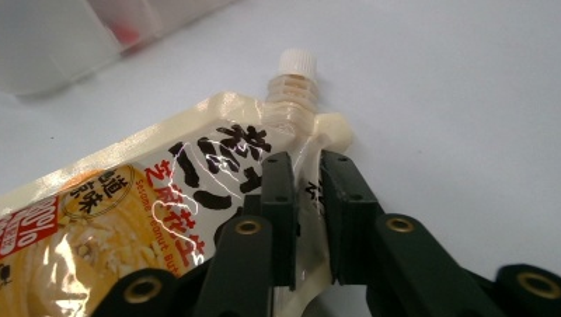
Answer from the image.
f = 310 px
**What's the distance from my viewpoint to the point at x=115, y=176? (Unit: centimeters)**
10.6

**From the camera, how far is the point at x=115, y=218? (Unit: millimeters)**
95

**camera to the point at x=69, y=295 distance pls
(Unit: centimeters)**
8.5

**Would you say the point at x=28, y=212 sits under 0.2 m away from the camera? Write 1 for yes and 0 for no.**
1

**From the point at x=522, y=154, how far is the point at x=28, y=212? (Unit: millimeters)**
183

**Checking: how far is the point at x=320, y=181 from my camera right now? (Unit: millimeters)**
91

